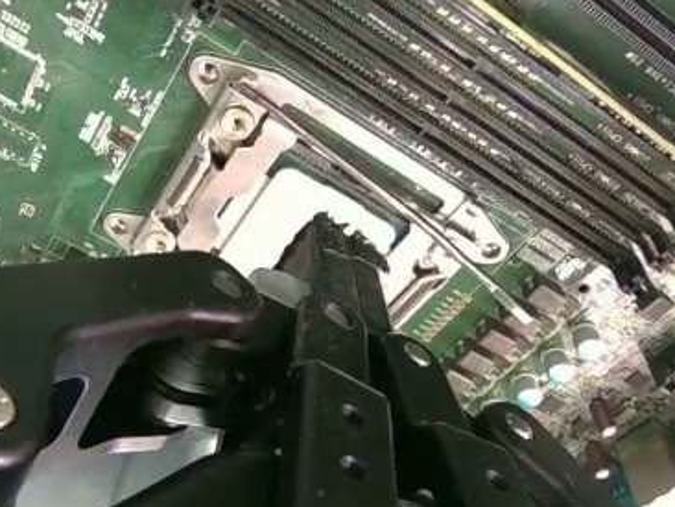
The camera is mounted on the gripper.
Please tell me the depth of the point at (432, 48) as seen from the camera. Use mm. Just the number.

180

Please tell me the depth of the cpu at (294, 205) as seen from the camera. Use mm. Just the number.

200

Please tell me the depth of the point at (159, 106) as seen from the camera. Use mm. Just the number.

194

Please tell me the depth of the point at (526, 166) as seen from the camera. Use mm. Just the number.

197

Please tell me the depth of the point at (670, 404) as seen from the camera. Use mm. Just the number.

250

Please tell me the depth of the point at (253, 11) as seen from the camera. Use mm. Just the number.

175

